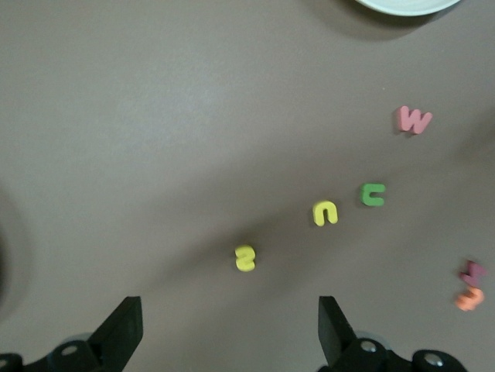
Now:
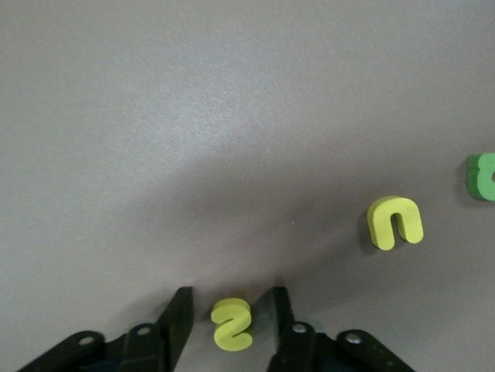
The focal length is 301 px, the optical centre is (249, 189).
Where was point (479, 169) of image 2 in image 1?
[364, 191]
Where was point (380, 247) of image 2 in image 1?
[317, 224]
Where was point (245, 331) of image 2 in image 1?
[252, 261]
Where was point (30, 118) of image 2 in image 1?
[153, 152]
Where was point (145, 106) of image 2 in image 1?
[211, 150]
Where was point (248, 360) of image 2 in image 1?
[251, 277]
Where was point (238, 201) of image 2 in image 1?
[252, 199]
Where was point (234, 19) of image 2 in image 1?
[257, 112]
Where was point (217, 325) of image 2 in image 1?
[238, 258]
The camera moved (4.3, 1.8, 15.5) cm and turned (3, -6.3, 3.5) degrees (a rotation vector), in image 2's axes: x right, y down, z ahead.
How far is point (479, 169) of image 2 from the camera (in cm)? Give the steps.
In image 1: (364, 191)
Lens distortion: small
Corrected for the turn = (364, 191) rotated by (-3, 6.3, -3.5) degrees = (404, 199)
Parallax in x = 404 - 479 = -75 px
Pixels from centre = 404 - 249 = 155 px
Depth = (focal length * move right - pixels from centre * move ahead) / parallax = (301 * 4.3 - 155 * 15.5) / (-75) = (1294.3 - 2402.5) / (-75) = -1108.2 / (-75) = 14.8 cm
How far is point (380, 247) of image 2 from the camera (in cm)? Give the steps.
In image 1: (317, 224)
Lens distortion: small
Corrected for the turn = (317, 224) rotated by (-3, 6.3, -3.5) degrees = (356, 236)
Parallax in x = 356 - 380 = -24 px
Pixels from centre = 356 - 249 = 107 px
Depth = (focal length * move right - pixels from centre * move ahead) / parallax = (301 * 4.3 - 107 * 15.5) / (-24) = (1294.3 - 1658.5) / (-24) = -364.2 / (-24) = 15.2 cm
